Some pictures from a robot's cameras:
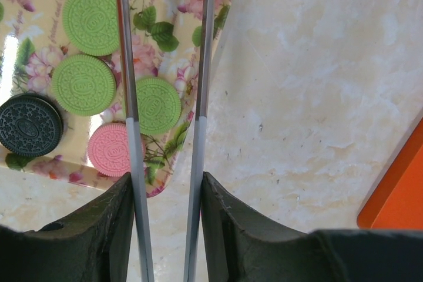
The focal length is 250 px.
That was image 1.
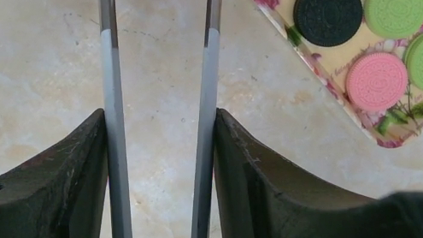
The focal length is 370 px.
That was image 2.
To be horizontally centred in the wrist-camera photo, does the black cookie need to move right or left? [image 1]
right
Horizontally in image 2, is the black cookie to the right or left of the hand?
right
